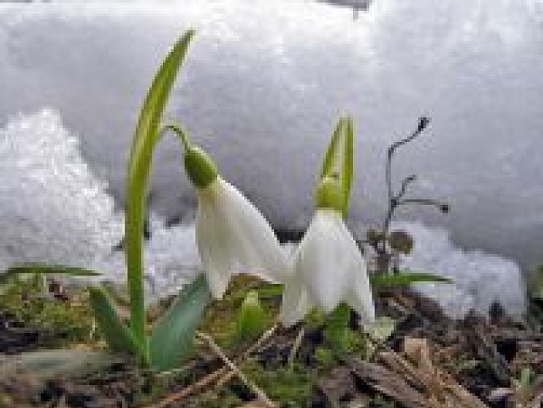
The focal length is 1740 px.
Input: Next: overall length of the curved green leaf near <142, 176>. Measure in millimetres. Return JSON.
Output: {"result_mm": 69}
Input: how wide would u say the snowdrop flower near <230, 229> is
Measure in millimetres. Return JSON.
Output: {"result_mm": 15}
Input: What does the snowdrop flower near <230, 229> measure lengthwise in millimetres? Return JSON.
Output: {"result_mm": 32}
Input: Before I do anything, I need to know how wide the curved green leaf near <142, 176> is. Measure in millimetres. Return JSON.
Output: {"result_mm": 4}
